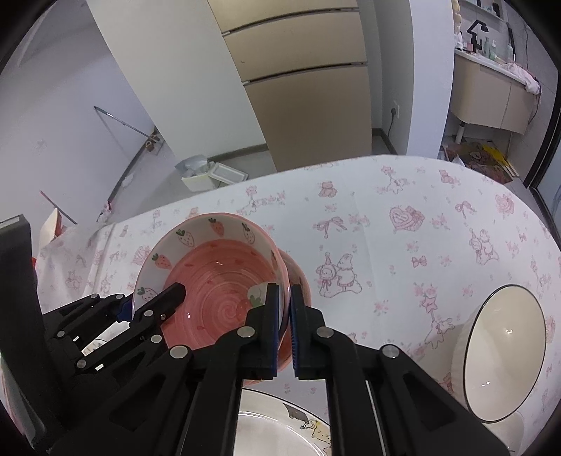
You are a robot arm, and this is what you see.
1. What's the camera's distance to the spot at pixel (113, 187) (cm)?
around 200.3 cm
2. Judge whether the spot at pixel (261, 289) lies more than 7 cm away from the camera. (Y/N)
Y
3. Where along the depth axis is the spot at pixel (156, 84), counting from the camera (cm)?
around 103.4 cm
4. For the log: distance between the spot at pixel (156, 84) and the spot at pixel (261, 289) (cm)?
around 162.5 cm
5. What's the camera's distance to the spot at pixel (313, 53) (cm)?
around 59.1 cm
